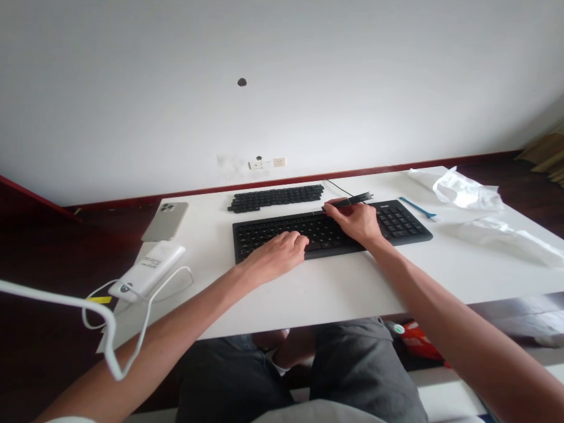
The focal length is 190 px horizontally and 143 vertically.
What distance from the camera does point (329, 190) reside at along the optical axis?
0.56m

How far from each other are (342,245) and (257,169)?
1200 mm

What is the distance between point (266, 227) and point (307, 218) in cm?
10.4

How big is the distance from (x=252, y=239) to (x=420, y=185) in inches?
19.72

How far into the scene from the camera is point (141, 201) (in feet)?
5.27

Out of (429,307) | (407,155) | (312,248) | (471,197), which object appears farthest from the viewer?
(407,155)

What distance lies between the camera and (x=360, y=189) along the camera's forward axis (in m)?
0.56

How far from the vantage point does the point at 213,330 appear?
32.9 centimetres

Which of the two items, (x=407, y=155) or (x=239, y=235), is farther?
(x=407, y=155)

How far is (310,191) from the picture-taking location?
562 mm

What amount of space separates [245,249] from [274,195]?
22.3cm

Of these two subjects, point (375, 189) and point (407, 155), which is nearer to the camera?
point (375, 189)

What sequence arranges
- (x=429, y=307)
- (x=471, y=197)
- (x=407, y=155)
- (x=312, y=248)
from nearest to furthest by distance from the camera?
1. (x=429, y=307)
2. (x=312, y=248)
3. (x=471, y=197)
4. (x=407, y=155)

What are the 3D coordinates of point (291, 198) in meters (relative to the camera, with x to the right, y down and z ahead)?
(0.026, -0.049, 0.545)

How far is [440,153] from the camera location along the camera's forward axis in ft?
5.00

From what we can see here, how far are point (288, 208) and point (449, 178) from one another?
0.45 m

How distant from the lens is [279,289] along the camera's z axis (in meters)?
0.36

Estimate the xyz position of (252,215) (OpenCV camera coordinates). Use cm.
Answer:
(-7.8, 1.4, 50.4)

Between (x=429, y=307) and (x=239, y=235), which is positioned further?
(x=239, y=235)

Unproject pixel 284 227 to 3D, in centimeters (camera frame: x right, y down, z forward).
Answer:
(0.5, 5.0, 46.1)

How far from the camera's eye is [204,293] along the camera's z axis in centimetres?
29.4

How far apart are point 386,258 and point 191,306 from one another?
1.079 feet

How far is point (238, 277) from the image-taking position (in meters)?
0.31
